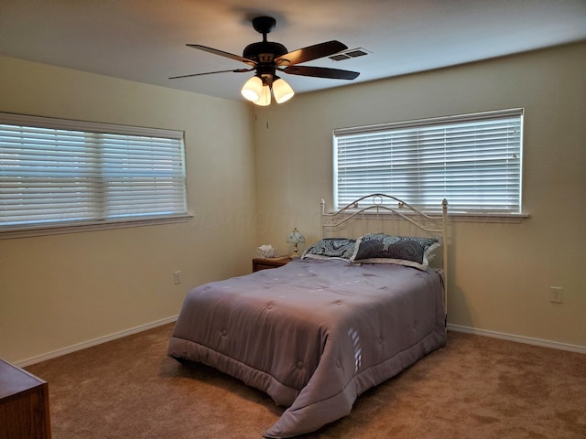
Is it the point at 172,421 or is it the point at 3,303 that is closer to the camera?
the point at 172,421

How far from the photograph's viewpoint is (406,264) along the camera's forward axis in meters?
3.70

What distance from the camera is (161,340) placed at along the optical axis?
3.93 metres

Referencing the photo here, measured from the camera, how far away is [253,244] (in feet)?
17.7

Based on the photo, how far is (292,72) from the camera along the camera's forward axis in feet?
8.94

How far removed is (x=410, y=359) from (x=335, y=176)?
7.28 ft

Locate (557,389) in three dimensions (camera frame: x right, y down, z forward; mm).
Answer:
(1710, 1099, 2820)

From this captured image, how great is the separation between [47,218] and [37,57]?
126 centimetres

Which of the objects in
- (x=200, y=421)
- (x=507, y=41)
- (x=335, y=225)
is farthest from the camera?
(x=335, y=225)

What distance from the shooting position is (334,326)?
2500 mm

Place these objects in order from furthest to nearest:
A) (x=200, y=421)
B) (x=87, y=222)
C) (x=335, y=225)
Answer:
(x=335, y=225), (x=87, y=222), (x=200, y=421)

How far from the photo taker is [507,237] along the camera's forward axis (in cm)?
369

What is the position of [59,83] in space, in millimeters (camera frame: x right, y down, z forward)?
(-1930, -1122, 3594)

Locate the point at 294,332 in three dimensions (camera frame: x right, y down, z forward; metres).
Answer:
(0.01, 0.67, 2.59)

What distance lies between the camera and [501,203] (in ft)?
12.3

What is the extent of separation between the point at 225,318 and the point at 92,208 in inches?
69.8

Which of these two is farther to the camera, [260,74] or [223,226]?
[223,226]

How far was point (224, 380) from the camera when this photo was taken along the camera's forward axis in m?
3.06

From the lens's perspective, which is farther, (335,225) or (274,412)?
(335,225)

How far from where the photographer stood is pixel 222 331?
2.98 meters

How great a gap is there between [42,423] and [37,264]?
2.02 metres

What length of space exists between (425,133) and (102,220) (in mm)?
3090

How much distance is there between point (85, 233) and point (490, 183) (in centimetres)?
356
